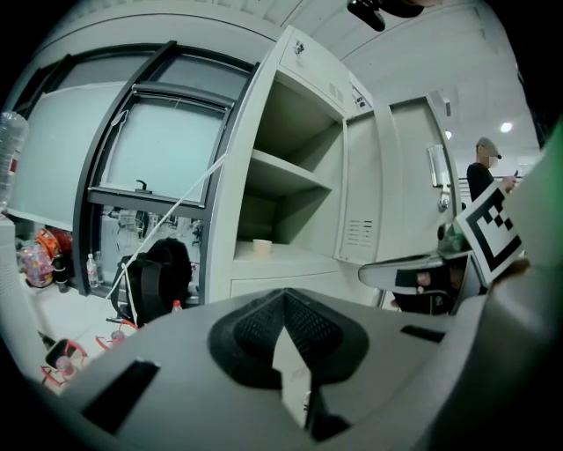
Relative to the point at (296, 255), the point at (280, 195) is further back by 29.1 cm.
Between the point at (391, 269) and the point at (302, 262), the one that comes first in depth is the point at (391, 269).
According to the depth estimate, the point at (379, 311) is 6.0 cm from the camera.
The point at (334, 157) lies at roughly 37.7 cm from the camera.
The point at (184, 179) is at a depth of 72.3 cm.
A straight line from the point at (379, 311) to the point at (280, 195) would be 57.6 cm long.
